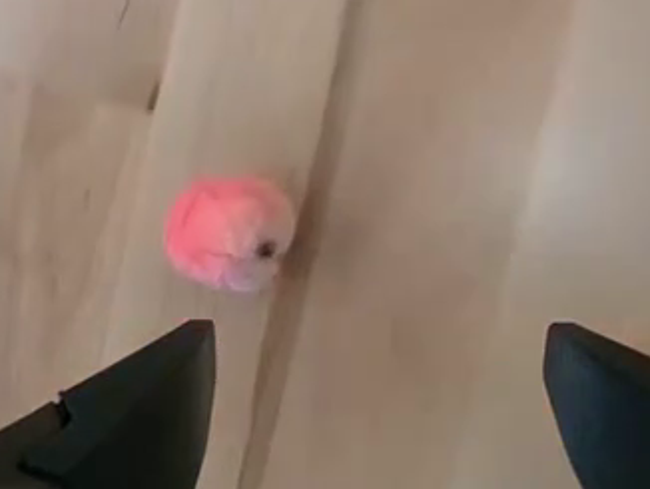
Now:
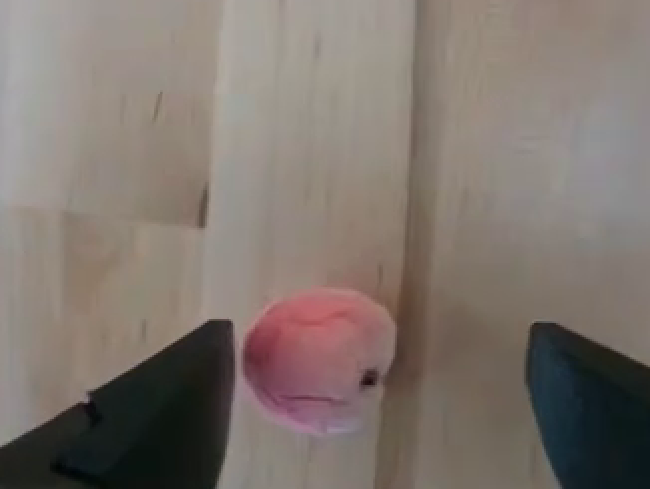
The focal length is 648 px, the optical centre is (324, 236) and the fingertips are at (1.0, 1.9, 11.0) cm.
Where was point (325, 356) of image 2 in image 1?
[232, 223]
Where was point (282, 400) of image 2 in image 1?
[191, 255]
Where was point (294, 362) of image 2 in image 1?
[206, 226]
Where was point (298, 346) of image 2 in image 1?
[210, 213]
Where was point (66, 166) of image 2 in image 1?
[41, 45]
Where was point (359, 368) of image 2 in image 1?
[259, 236]
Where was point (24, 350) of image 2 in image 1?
out of view
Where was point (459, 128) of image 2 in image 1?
[376, 62]
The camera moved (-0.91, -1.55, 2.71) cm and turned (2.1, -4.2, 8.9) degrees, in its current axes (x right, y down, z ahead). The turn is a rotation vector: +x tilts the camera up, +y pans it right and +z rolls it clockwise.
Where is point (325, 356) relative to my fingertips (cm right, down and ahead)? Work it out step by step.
In image 1: (232, 223)
Lens distortion: small
With the camera's turn undone = (232, 223) rotated by (-2.1, 4.2, -8.9) degrees = (281, 257)
Shift in y = 257 - 356 = -99 px
Pixels from centre = 257 - 236 = 21 px
Depth = (focal length * move down - pixels from centre * move ahead) / shift = (648 * (-1.55) - 21 * 2.71) / (-99) = (-1004.4 - 56.91) / (-99) = -1061.31 / (-99) = 10.7 cm
Right of the camera = (x - centre x) * depth / focal length = (325 - 324) * 10.7 / 648 = 0.0 cm
Down from the camera = (y - centre y) * depth / focal length = (356 - 236) * 10.7 / 648 = 2.0 cm
From the fingertips = (right, down, depth) - fingertips = (0.0, 2.0, 10.7) - (1.0, 1.9, 11.0) = (-1.0, 0.1, -0.3) cm
Would the fingertips close on that exact spot? yes
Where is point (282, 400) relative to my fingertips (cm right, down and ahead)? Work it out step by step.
In image 1: (191, 255)
Lens distortion: small
With the camera's turn undone = (191, 255) rotated by (-2.1, 4.2, -8.9) degrees = (246, 295)
Shift in y = 295 - 400 = -105 px
Pixels from centre = 295 - 236 = 59 px
Depth = (focal length * move down - pixels from centre * move ahead) / shift = (648 * (-1.55) - 59 * 2.71) / (-105) = (-1004.4 - 159.89) / (-105) = -1164.29 / (-105) = 11.1 cm
Right of the camera = (x - centre x) * depth / focal length = (282 - 324) * 11.1 / 648 = -0.7 cm
Down from the camera = (y - centre y) * depth / focal length = (400 - 236) * 11.1 / 648 = 2.8 cm
From the fingertips = (right, down, depth) - fingertips = (-0.7, 2.8, 11.1) - (1.0, 1.9, 11.0) = (-1.7, 0.9, 0.1) cm
Would the fingertips close on that exact spot? yes
